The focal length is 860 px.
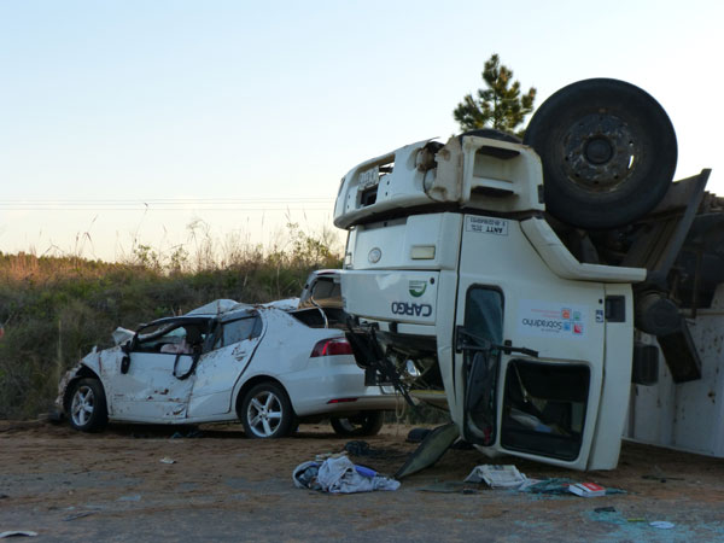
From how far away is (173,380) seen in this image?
1114 centimetres

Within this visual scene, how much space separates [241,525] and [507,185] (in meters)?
3.19

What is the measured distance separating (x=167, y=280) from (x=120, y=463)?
43.2ft

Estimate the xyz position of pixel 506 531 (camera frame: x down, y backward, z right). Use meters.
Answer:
(1.52, -5.03, 0.84)

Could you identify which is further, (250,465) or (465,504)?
(250,465)

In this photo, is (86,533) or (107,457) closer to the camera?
(86,533)

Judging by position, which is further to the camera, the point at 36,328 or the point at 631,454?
the point at 36,328

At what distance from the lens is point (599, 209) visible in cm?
672

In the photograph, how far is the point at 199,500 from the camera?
6266mm

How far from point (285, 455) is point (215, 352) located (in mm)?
2576

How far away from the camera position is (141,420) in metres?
11.4

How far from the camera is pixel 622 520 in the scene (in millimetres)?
5312

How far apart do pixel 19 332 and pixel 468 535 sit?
15257mm

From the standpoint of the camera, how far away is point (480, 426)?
6.60 metres

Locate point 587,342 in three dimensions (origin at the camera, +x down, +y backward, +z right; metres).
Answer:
(0.55, -6.63, 1.74)

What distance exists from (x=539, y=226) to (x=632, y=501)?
6.89 feet

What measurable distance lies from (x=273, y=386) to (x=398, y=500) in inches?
168

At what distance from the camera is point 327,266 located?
2184 centimetres

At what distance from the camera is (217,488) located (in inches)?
270

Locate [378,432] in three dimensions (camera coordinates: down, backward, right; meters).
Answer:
(2.14, -11.40, 0.22)

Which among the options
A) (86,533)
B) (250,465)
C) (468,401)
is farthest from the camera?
(250,465)

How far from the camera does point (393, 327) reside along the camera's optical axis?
265 inches

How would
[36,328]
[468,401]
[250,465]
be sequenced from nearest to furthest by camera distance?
[468,401], [250,465], [36,328]
